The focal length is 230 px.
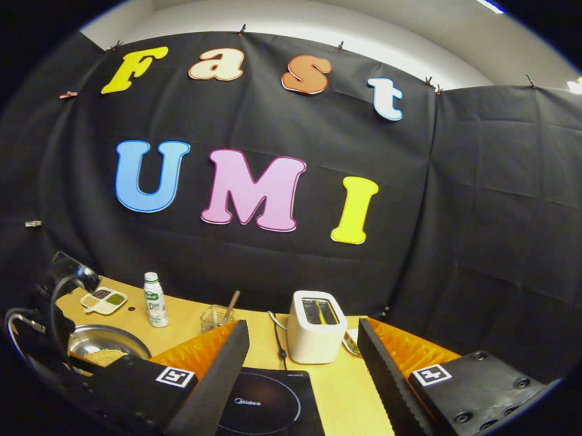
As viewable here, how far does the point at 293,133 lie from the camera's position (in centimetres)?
86.8

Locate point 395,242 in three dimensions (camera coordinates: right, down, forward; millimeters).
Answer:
(500, 131, 981)

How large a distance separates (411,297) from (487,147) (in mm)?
950

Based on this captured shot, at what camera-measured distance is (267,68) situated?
0.816m

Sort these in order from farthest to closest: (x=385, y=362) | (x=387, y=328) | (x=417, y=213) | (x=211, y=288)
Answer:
(x=417, y=213), (x=211, y=288), (x=387, y=328), (x=385, y=362)

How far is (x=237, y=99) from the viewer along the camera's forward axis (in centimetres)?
81.4

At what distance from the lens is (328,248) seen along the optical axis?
927mm

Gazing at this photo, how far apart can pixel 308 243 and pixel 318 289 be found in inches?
9.66

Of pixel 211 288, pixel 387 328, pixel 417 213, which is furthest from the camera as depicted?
pixel 417 213

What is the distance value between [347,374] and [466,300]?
67.0 cm

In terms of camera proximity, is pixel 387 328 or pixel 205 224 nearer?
pixel 387 328

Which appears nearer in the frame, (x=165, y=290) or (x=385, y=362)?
(x=385, y=362)

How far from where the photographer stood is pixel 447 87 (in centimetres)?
103.7

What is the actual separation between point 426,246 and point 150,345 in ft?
3.976

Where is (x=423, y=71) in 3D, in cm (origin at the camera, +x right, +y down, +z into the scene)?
(88.1, -115.8, 100.7)

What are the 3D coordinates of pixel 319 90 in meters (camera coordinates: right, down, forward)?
(0.120, -0.668, 0.873)

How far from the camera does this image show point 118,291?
2.191ft

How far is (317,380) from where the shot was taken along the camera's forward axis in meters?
0.417

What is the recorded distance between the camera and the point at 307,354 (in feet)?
1.531

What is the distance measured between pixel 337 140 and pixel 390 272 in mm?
743

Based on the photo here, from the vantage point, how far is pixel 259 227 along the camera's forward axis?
878 mm

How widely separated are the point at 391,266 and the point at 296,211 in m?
0.564

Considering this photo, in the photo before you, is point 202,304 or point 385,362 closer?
point 385,362
